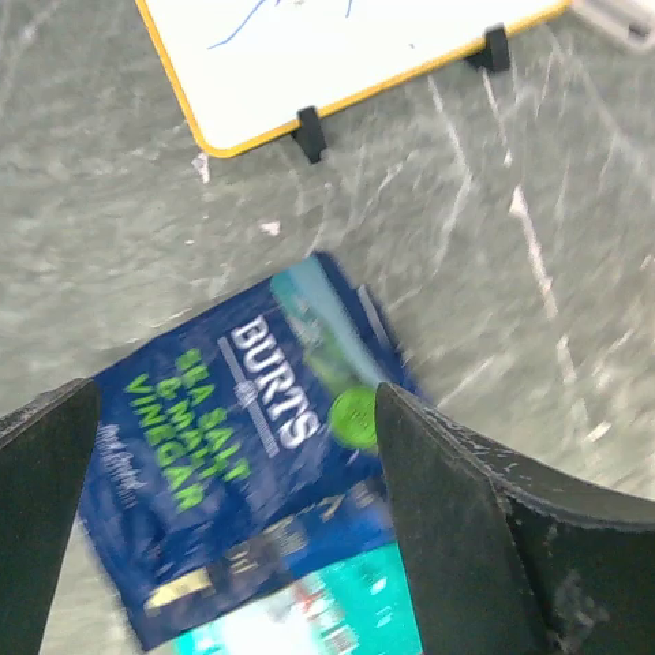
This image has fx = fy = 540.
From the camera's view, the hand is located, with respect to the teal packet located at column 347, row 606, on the left.
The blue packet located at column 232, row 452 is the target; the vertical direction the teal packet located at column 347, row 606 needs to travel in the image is up.
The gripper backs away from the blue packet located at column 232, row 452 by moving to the right.
